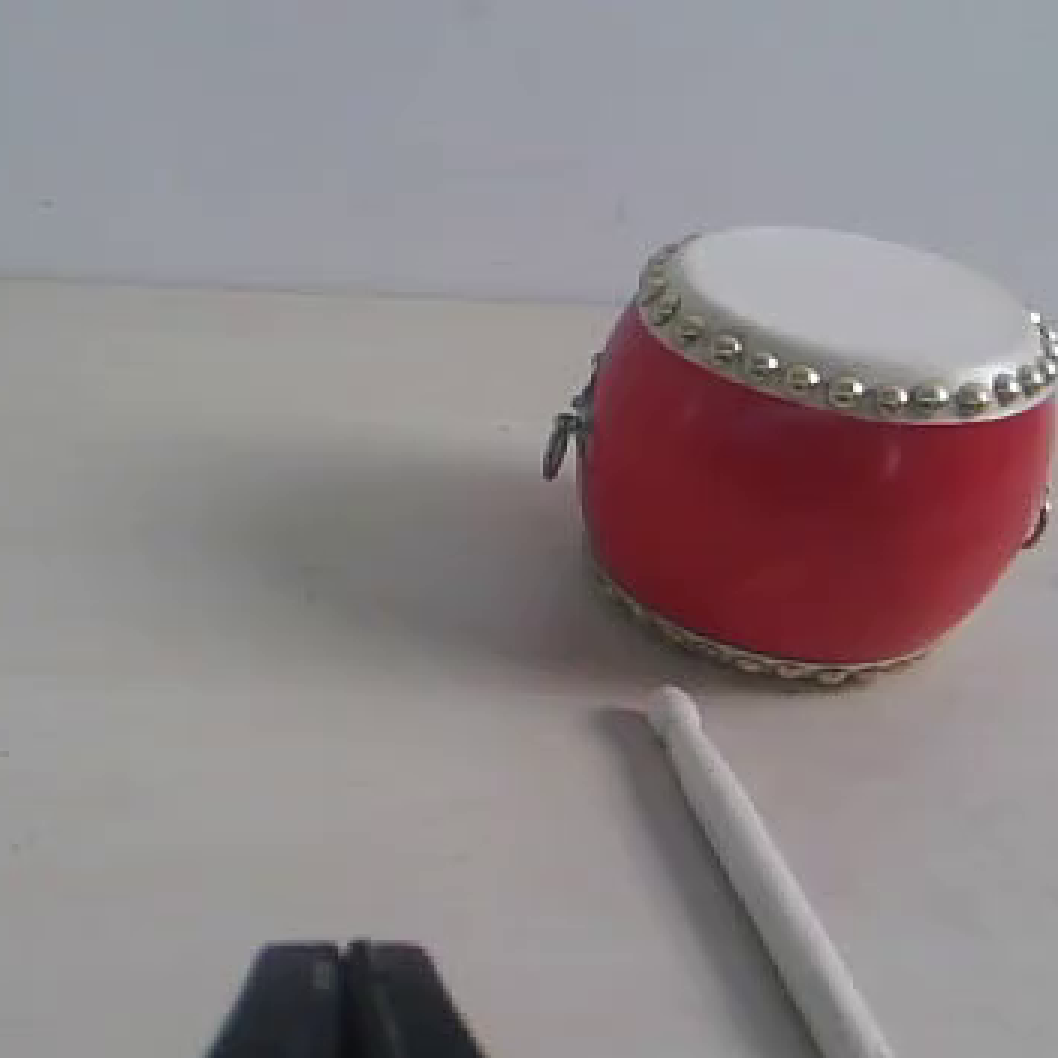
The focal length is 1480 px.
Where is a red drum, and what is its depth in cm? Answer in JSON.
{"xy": [812, 420], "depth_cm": 41.0}
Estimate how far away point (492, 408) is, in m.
0.606
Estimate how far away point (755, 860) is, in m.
0.399
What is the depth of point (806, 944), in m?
0.375
